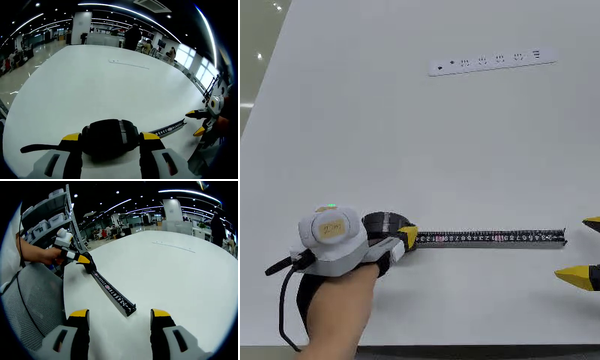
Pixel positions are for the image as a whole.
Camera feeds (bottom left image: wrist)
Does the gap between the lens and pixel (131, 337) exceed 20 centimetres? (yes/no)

No

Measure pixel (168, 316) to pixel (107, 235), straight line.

559.7 centimetres

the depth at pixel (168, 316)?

7.3 centimetres

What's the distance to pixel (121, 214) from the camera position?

510.6 centimetres

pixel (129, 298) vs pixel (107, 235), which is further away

Pixel (107, 235)

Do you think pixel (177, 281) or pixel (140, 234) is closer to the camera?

Pixel (177, 281)

